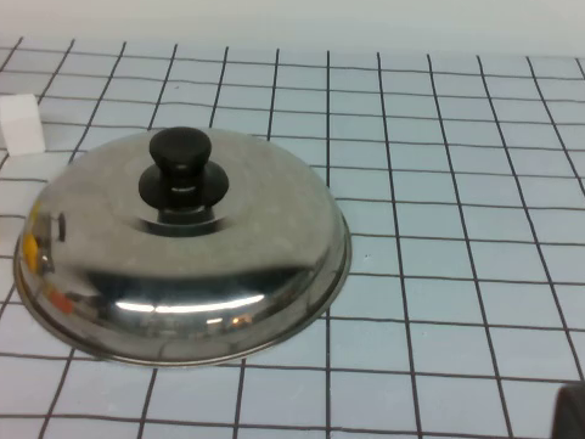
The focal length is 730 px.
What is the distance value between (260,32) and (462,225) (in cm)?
31.3

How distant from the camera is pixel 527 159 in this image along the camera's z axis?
0.584m

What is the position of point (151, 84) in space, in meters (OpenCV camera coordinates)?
(-0.125, -0.119, 0.653)

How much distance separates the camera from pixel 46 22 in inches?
28.08

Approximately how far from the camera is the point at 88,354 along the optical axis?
401 mm

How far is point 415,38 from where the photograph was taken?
0.714m

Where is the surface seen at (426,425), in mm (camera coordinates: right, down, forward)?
(70, 107, 379)

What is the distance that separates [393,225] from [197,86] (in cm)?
24.8

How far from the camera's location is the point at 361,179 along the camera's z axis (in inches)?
21.47

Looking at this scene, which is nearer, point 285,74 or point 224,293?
point 224,293

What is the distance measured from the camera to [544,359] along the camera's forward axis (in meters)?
0.421

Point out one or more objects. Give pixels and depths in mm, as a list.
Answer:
- counter (473, 176): 560 mm
- lid (184, 247): 425 mm

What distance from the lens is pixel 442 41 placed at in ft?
2.350

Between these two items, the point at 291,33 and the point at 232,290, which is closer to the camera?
the point at 232,290

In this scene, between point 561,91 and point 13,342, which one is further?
point 561,91

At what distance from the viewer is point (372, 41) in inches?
28.25

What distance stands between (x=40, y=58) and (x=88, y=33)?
0.066 m

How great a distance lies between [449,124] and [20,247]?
13.79 inches
